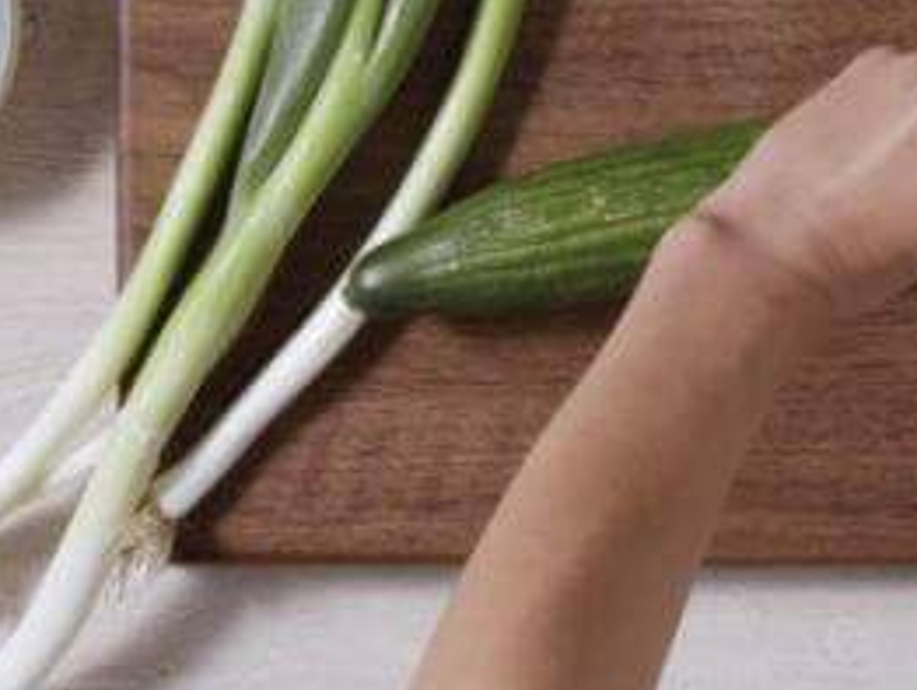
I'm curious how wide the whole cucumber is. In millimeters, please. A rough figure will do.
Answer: 41 mm
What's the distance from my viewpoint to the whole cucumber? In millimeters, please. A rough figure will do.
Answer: 1097 mm
